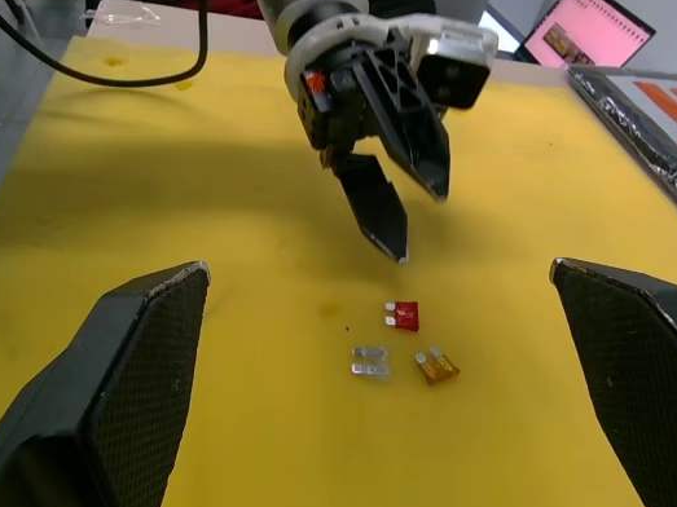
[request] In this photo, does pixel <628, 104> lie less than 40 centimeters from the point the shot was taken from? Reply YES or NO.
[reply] NO.
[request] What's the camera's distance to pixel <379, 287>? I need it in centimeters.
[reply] Roughly 30.3 centimeters.
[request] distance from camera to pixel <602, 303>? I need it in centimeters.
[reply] Roughly 8.6 centimeters.
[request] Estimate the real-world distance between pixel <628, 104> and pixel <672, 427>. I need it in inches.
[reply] Roughly 23.9 inches.
